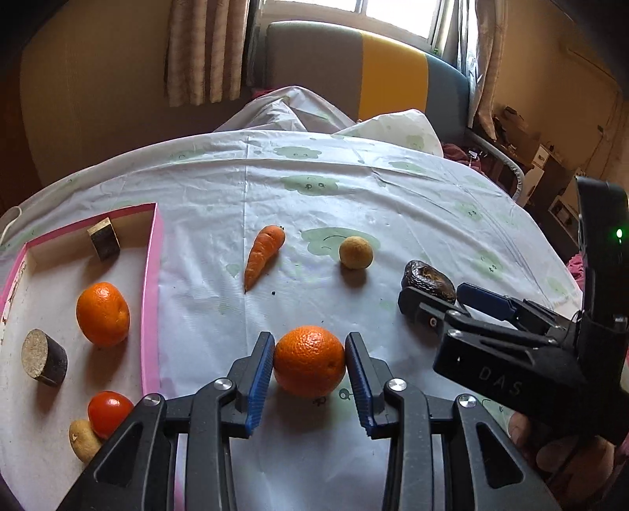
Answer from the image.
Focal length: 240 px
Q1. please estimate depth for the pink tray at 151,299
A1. 5.2 inches

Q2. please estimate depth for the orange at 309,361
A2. 4.0 inches

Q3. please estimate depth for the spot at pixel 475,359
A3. 3.1 inches

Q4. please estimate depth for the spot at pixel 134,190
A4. 8.8 inches

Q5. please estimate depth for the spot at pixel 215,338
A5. 5.4 inches

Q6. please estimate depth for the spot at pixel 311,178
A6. 10.6 inches

